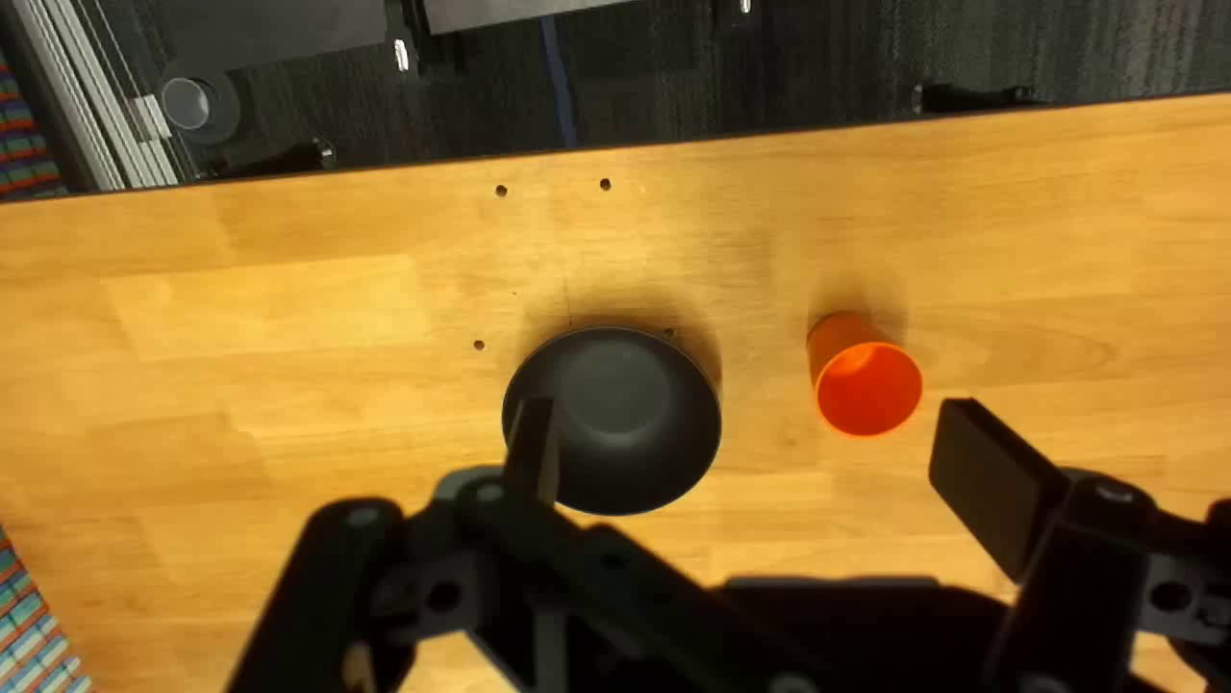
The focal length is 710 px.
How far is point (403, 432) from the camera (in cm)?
64.8
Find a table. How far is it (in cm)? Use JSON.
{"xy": [288, 318], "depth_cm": 60.7}
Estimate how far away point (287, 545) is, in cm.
71.7
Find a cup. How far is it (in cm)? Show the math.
Position in the image: (866, 385)
Endpoints: (853, 312), (878, 434)
Size in the image = √((878 − 853)² + (434 − 312)²) = 125 px
Actual size ≈ 10.0 cm
Depth = focal length × actual size ÷ size in the image = 710 × 10.0 ÷ 125 = 56.8 cm
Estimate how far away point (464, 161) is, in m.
0.544
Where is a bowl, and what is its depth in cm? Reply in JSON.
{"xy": [615, 415], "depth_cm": 61.9}
